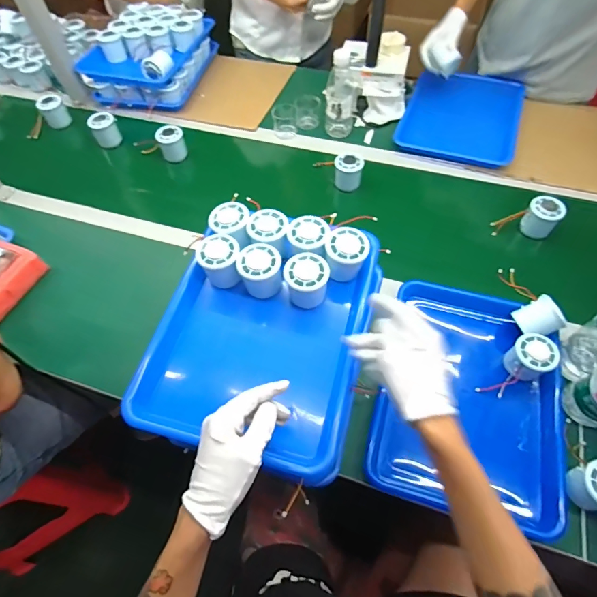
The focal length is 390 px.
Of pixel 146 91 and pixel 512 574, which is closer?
pixel 512 574

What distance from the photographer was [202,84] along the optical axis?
117.8 centimetres

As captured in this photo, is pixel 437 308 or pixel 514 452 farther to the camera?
pixel 437 308

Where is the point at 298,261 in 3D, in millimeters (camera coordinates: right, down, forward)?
(0, -48, 502)

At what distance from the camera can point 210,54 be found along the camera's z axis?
1.115 m

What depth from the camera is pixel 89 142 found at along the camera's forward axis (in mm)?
1114

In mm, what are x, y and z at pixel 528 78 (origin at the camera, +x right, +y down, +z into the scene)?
(547, -522, 916)

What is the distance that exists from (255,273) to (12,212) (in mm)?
662

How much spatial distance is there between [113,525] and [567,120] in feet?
5.744

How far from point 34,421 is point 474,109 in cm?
119.1

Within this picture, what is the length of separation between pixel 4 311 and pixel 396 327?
681 millimetres

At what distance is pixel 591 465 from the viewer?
0.478 m

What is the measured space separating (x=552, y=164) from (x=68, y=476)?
1.587 metres

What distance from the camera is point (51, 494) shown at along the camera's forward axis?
1.064 metres

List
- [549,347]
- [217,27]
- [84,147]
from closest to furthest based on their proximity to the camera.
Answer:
[549,347]
[84,147]
[217,27]

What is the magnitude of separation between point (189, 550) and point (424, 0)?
7.574 feet

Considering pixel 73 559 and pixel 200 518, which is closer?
pixel 200 518

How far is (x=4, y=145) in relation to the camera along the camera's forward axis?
1125mm

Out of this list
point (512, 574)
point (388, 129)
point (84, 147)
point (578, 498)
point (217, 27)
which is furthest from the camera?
point (217, 27)

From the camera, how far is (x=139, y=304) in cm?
78.9

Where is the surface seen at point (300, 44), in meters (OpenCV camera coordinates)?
(0.007, -0.758, 1.151)

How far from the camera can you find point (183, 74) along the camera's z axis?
3.263ft

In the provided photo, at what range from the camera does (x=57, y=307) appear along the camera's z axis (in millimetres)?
733
